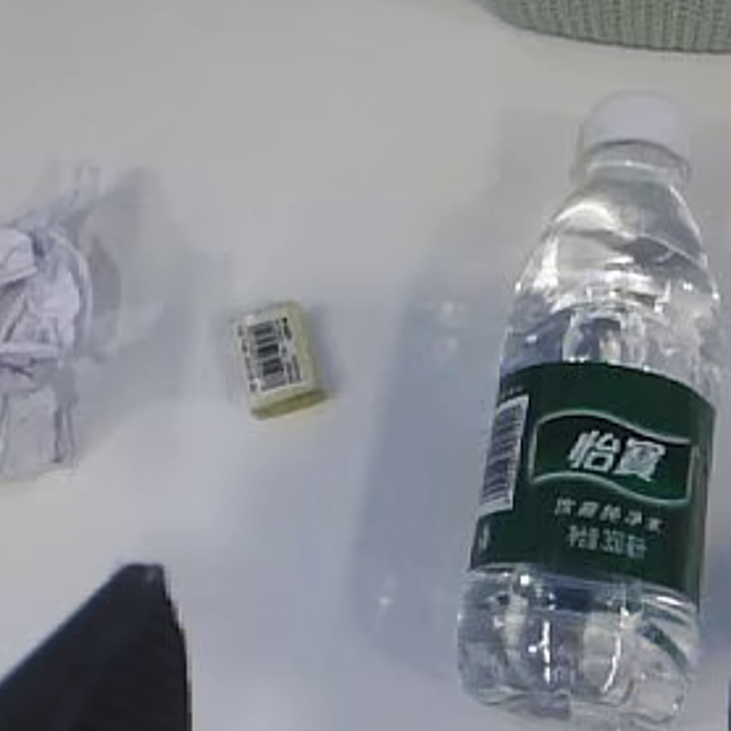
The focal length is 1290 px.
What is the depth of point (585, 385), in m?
0.33
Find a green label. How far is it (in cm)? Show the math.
Position in the image: (595, 487)
Opposite edges: (487, 457), (705, 491)
Apparent size = sqrt((705 - 487)**2 + (491 - 457)**2) = 221 px
True size ~ 5.6 cm
Distance = focal length * true size / apparent size = 1290 * 5.6 / 221 = 32.7 cm
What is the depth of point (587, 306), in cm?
34.1
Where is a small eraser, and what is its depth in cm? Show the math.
Position in the image: (274, 337)
Opposite edges: (265, 306), (290, 411)
Apparent size = sqrt((290 - 265)**2 + (411 - 306)**2) = 108 px
True size ~ 3.4 cm
Distance = focal length * true size / apparent size = 1290 * 3.4 / 108 = 40.6 cm
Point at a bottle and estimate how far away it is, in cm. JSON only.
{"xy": [577, 627], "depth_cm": 30.6}
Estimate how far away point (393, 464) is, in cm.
38.6
